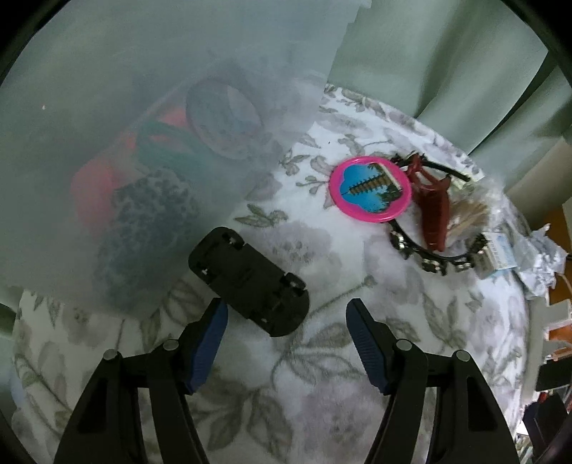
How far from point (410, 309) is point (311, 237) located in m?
0.09

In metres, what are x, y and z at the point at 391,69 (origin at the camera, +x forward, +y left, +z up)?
(0.209, -0.151, 0.249)

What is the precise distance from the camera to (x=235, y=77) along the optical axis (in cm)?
6.9

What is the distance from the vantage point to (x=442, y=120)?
0.23 metres

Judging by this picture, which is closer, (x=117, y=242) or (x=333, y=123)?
(x=117, y=242)

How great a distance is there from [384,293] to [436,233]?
0.07 metres

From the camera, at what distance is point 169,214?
9.4cm

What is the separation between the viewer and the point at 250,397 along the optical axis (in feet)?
0.35

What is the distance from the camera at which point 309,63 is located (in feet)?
0.37

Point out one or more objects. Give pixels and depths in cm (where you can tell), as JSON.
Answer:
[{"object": "black flat plastic holder", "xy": [250, 282], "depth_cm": 11.6}, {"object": "black headband", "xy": [434, 262], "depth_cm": 14.5}, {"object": "pink round mirror", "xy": [369, 189]}, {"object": "translucent bin", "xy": [117, 149], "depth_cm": 4.5}, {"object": "tape roll", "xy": [225, 114], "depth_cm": 8.4}]

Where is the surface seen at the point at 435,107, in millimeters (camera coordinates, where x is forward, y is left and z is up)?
(214, -216, 197)

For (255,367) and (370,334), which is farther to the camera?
(255,367)

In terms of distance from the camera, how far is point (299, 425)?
0.10 meters

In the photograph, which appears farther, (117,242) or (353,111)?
(353,111)

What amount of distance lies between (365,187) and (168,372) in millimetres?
183

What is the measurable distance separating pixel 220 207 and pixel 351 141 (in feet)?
0.55

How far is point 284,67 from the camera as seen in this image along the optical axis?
9.3cm

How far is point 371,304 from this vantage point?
14.1 centimetres
